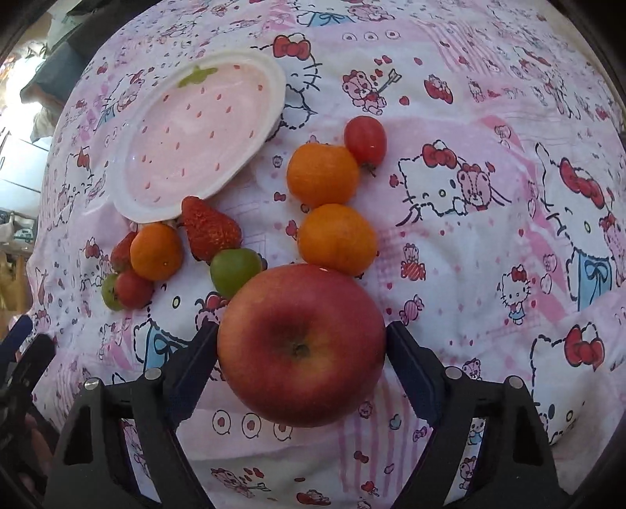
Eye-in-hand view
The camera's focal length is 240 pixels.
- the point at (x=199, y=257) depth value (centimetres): 14.8
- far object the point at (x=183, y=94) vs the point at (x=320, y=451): point at (x=183, y=94)
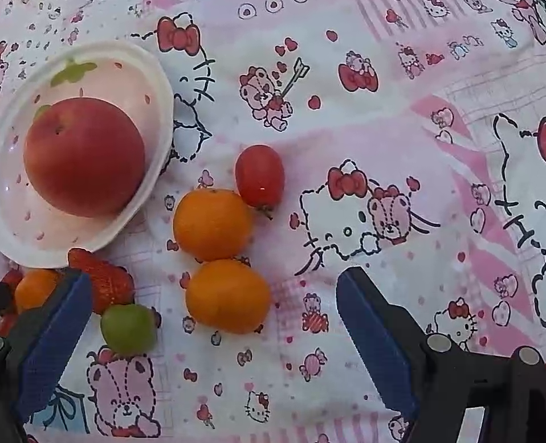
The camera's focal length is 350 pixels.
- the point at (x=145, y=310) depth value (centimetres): 18.5
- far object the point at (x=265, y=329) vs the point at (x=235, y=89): point at (x=235, y=89)
